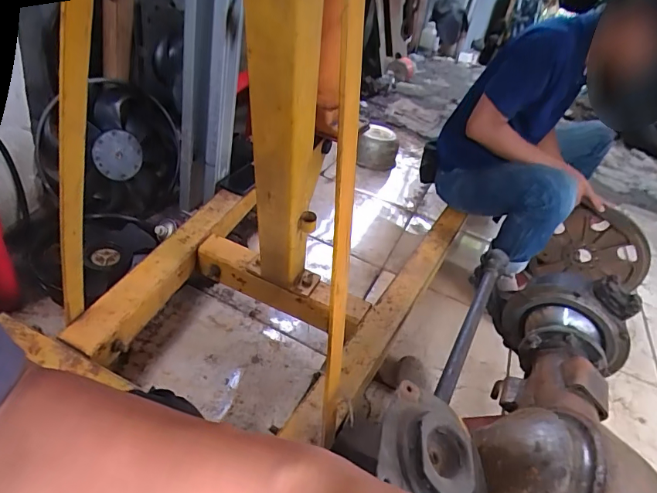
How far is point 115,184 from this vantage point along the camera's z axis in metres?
1.052

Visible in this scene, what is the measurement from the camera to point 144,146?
1057mm

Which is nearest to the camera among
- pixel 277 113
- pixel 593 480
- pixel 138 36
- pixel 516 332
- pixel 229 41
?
pixel 593 480

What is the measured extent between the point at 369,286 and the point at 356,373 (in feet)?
1.472

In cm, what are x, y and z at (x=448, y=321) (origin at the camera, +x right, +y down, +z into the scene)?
(31.0, 19.2, 112.5)

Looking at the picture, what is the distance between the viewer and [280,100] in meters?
0.538

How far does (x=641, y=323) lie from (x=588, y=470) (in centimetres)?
103.2

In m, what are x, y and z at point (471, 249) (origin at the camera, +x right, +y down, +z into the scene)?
(0.503, 0.010, 1.539)

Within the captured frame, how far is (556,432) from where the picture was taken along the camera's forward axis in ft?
1.504

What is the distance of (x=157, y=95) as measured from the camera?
106.4cm

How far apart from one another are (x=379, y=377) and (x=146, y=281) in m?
0.514

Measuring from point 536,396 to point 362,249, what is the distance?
72.8cm

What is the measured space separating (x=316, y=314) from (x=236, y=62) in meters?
0.556

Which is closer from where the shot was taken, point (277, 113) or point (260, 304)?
point (277, 113)

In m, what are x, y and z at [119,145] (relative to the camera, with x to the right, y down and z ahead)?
(-0.484, -0.233, 1.009)

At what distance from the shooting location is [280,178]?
2.119 feet

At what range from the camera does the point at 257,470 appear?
215 millimetres

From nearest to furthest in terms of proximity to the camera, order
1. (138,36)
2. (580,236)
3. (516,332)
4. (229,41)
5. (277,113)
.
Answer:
(277,113), (516,332), (229,41), (138,36), (580,236)

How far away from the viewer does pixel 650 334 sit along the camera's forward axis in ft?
4.025

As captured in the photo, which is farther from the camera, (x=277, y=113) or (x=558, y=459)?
(x=277, y=113)

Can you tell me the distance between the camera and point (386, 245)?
1310 millimetres

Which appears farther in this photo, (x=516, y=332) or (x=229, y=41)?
(x=229, y=41)

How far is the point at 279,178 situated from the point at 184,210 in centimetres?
59.0
